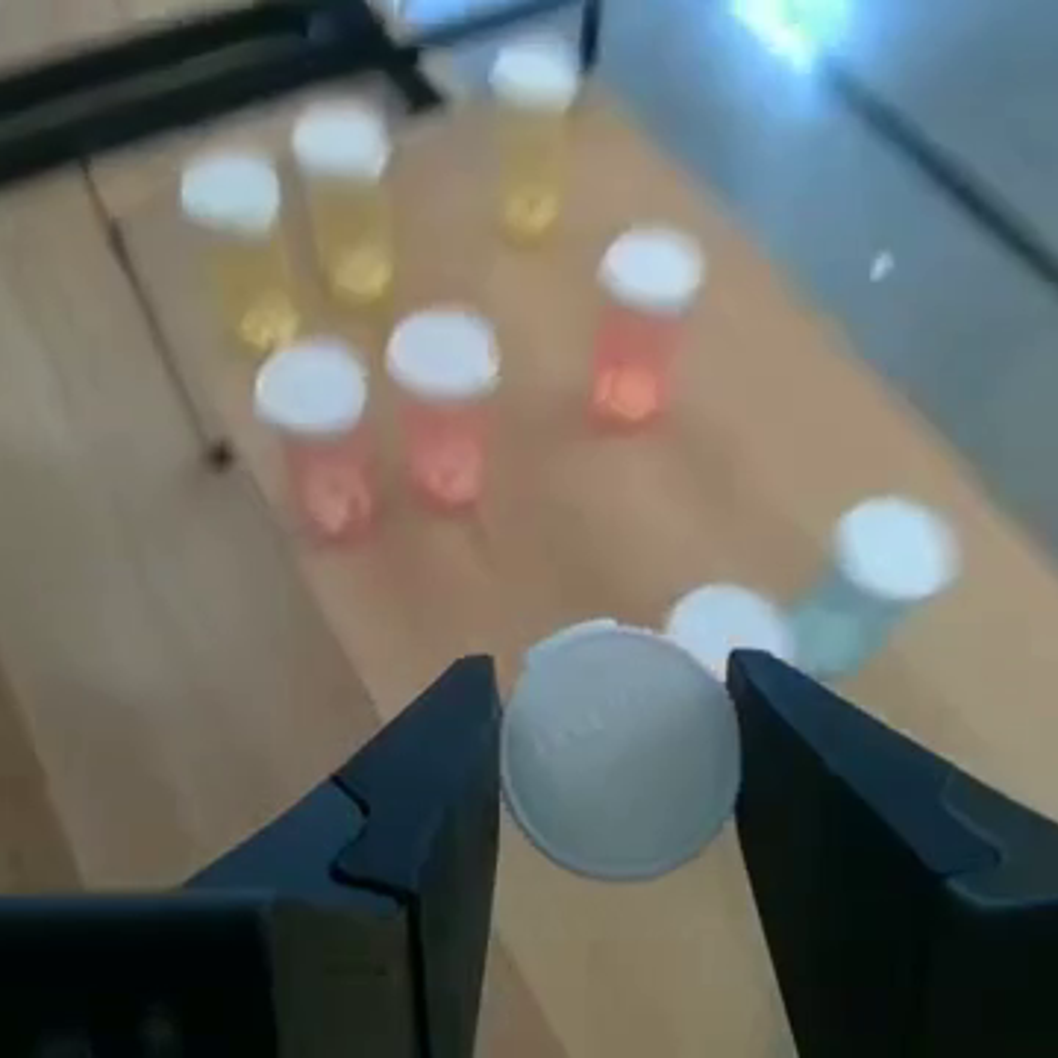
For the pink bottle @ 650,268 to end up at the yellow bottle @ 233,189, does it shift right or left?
Left
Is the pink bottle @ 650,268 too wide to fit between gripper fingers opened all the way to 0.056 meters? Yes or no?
No
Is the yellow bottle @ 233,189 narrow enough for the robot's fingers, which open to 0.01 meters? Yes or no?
No
